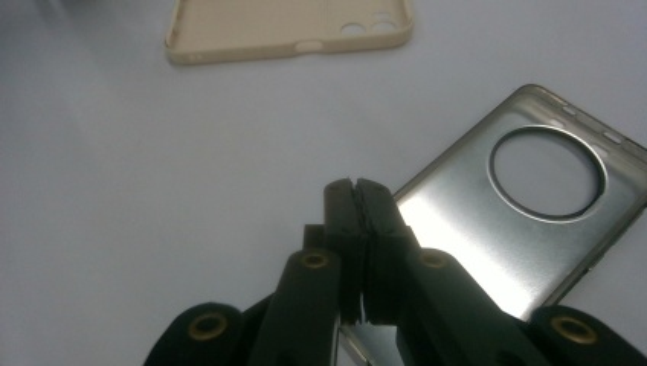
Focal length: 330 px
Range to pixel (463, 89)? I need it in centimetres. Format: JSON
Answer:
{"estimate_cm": 20.1}
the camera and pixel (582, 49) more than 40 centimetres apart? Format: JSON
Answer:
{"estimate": false}
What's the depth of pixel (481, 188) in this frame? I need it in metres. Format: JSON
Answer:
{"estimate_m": 0.171}
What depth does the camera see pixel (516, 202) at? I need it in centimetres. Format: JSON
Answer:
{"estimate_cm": 16.6}
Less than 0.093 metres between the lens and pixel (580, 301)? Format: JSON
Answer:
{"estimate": false}
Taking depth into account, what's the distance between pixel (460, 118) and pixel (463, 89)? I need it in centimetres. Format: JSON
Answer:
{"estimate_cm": 2.2}
